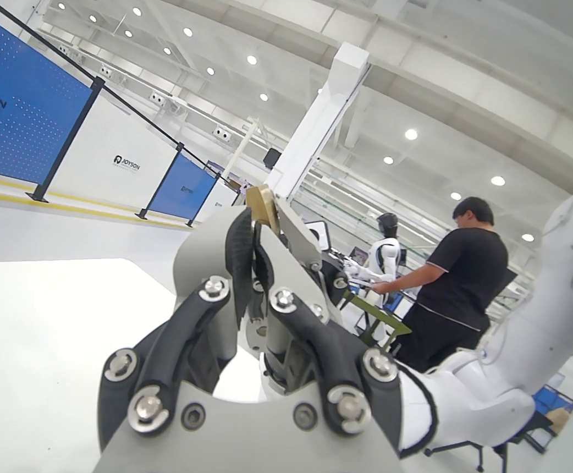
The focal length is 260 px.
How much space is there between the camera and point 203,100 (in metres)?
6.048

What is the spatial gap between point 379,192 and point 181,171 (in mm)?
4487

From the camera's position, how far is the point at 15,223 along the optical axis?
1453mm

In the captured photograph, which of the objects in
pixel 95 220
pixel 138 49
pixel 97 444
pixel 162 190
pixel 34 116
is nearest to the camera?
pixel 97 444

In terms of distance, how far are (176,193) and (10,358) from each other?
12.525 feet

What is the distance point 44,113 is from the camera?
5.429 ft

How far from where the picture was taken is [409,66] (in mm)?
3567

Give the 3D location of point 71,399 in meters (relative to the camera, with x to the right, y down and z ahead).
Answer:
(-0.257, 0.197, 0.280)

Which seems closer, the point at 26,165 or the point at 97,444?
the point at 97,444

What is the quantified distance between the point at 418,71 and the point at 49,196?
4544mm

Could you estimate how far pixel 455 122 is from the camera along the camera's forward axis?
4.213 m

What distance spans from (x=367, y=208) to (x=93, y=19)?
823.0cm

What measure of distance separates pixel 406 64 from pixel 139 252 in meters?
4.072

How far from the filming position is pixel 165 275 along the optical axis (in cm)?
227.2

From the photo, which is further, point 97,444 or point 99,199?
point 99,199

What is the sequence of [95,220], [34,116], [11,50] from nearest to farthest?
[11,50]
[34,116]
[95,220]

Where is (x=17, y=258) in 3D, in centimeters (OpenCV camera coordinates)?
(-146.1, 12.2, 123.2)

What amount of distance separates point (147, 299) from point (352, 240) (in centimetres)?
617.5

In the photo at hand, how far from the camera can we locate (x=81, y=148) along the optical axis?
2.087 metres

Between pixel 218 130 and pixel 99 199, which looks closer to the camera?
pixel 99 199

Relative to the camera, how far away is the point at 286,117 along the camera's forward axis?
605.8 centimetres

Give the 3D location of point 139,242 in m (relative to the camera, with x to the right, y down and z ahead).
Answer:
(-1.480, 0.060, 2.514)

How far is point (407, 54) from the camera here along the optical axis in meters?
3.564
